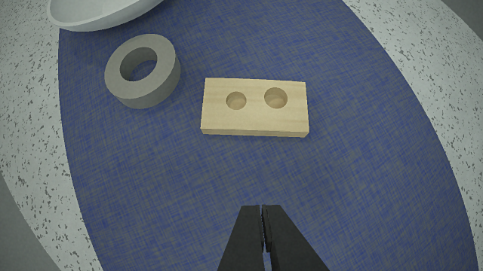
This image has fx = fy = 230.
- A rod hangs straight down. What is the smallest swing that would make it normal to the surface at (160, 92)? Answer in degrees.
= 90
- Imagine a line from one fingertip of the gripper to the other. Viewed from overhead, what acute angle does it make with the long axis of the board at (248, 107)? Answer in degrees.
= 2
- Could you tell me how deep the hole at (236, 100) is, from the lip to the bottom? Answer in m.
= 0.007
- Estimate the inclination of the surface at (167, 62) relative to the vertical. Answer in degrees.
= 90
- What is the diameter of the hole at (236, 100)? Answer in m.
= 0.014
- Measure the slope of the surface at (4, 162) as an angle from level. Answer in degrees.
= 0
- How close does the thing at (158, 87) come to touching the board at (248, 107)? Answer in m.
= 0.024
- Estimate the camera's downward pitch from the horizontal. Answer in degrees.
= 74
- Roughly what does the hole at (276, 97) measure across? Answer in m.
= 0.017
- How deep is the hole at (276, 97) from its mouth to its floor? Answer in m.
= 0.011
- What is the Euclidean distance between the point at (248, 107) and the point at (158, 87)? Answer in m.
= 0.065
